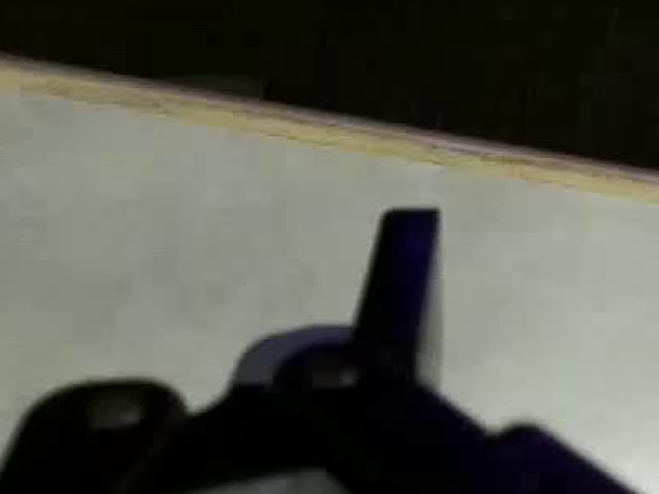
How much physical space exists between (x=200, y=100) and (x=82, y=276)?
0.089 m

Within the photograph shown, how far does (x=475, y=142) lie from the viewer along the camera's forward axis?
526mm

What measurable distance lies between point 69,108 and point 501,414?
0.741 ft

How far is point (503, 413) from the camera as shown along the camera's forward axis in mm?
536

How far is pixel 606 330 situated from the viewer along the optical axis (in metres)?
0.525

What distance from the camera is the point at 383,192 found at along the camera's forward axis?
53.0 centimetres

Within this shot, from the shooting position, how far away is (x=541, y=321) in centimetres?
52.8

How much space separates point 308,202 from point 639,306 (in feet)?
0.492

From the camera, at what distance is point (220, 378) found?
549 mm

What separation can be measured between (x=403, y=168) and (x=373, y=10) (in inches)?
30.55

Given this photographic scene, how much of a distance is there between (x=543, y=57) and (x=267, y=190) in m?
0.782

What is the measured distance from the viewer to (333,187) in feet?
1.745

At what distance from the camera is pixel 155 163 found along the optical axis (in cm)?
54.0

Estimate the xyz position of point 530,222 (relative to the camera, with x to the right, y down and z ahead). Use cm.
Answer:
(8.6, -1.0, 52.3)

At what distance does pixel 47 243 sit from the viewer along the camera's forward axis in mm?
549

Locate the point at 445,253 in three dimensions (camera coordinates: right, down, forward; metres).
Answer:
(0.050, 0.003, 0.530)

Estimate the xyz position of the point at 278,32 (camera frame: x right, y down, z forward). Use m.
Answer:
(-0.052, -0.224, 1.290)

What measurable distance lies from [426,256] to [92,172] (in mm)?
416
